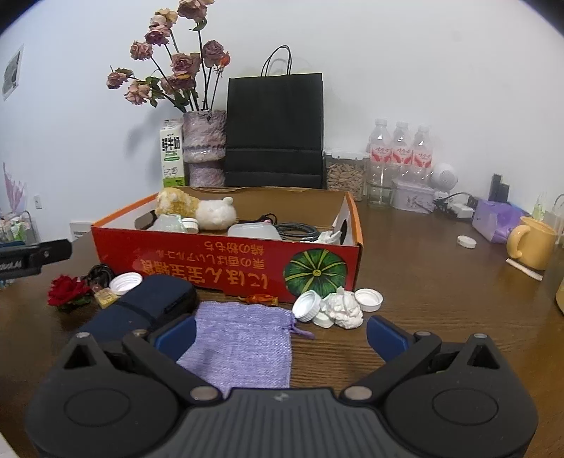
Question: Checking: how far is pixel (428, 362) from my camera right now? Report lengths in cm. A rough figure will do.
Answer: ~7 cm

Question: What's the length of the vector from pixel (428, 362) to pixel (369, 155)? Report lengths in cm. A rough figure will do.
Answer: ~62 cm

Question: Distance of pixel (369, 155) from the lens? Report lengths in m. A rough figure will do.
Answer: ~0.60 m

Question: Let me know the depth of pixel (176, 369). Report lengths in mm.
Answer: ~65 mm

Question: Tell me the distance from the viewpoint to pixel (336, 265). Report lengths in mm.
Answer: ~237 mm

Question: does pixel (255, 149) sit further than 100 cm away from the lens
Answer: No

